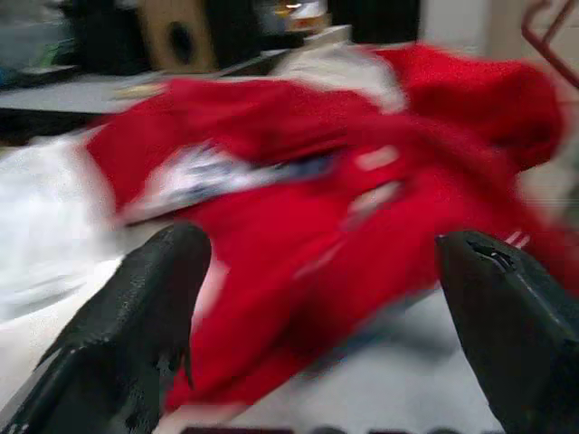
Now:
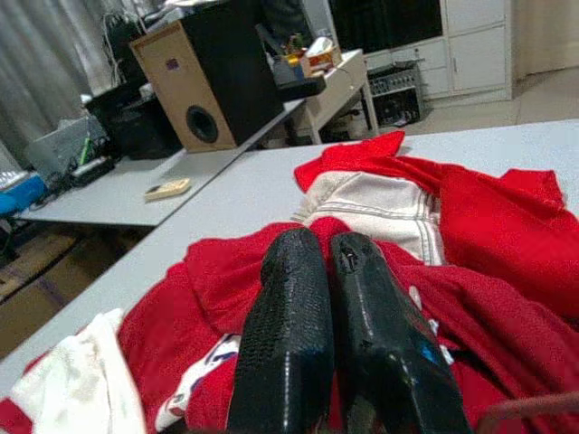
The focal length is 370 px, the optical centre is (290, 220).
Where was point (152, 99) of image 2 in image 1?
[130, 8]
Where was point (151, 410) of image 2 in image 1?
[112, 196]
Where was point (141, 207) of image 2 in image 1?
[103, 103]
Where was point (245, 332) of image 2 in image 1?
on the gripper
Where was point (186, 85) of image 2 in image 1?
out of view
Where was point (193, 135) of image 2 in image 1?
[169, 54]
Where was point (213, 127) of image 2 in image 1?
[192, 48]
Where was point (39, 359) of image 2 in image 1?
out of view
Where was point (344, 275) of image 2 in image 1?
on the gripper
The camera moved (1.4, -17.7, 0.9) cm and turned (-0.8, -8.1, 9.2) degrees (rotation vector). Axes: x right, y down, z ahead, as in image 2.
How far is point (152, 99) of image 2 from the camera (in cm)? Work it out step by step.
Same point in image 1: (130, 8)
Lens distortion: small
Without the rotation = (130, 8) rotated by (0.8, 8.1, -9.2) degrees = (158, 36)
Shift in y = 36 - 99 = -63 px
Pixels from centre = 36 - 220 = -184 px
Depth = (focal length · move down - pixels from centre · move ahead) / shift = (370 · (-17.7) - (-184) · 0.9) / (-63) = (-6549 - (-165.6)) / (-63) = -6383.4 / (-63) = 101.3 cm
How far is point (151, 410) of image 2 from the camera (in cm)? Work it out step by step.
Same point in image 1: (112, 196)
Lens distortion: small
Without the rotation = (112, 196) rotated by (0.8, 8.1, -9.2) degrees = (171, 215)
Shift in y = 215 - 410 = -195 px
Pixels from centre = 215 - 220 = -5 px
Depth = (focal length · move down - pixels from centre · move ahead) / shift = (370 · (-17.7) - (-5) · 0.9) / (-195) = (-6549 - (-4.5)) / (-195) = -6544.5 / (-195) = 33.6 cm
